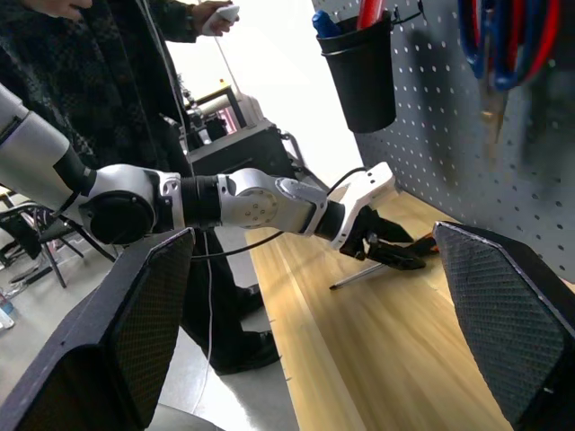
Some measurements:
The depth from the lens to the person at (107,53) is 68.1cm.
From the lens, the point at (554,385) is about 6.0cm away.
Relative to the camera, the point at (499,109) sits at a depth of 30.3cm.
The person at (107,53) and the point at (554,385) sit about 80.8cm from each other.
